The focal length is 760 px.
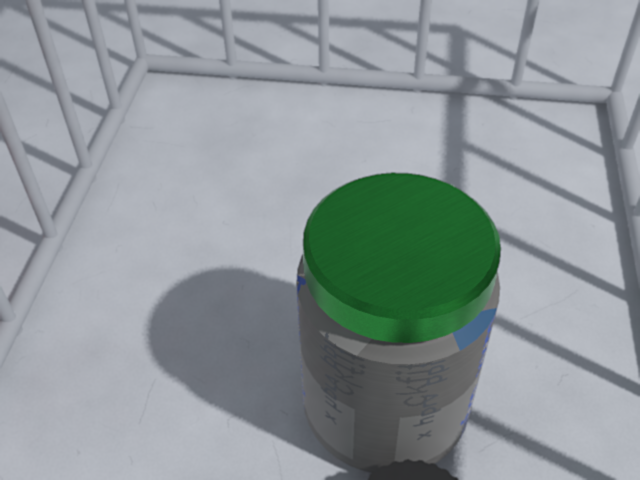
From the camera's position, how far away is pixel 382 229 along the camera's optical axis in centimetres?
22.7

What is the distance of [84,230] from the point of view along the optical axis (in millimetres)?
363

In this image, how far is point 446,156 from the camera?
395 millimetres

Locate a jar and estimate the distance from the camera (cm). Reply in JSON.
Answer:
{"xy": [394, 316], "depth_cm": 20.8}

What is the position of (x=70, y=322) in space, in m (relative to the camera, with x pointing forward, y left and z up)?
(0.327, 0.107, -0.035)

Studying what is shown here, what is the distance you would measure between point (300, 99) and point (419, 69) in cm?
6.8

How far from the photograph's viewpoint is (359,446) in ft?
0.857

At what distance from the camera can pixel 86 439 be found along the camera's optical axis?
290 millimetres

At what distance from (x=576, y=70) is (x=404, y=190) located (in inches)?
9.94

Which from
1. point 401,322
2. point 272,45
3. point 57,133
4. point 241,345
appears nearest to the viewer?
point 401,322

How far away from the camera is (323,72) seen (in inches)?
16.90

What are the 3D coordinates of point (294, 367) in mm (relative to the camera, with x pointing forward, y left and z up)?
(310, 10, -52)

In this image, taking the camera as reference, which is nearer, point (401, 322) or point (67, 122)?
point (401, 322)

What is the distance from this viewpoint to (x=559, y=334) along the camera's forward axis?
31.9cm

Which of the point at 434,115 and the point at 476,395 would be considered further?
the point at 434,115

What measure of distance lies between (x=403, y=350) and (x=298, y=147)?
20.2cm

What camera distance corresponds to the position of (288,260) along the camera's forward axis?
1.144ft

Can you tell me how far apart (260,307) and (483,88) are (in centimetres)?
18.5
